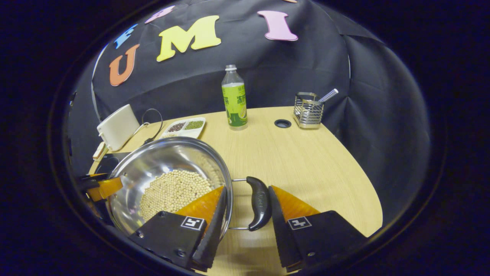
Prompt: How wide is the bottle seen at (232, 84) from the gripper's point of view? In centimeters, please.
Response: 5.9 centimeters

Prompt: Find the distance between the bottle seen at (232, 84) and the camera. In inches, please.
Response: 11.1 inches

